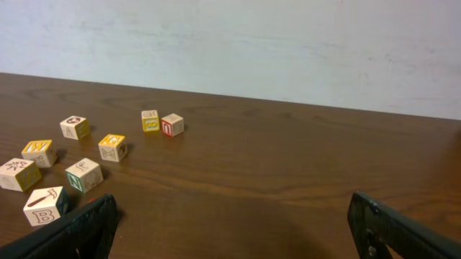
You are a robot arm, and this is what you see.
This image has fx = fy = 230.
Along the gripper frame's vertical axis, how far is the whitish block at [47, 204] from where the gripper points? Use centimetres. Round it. down: 11
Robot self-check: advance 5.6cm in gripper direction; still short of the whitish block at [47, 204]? yes
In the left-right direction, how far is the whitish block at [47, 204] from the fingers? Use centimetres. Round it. left: 20
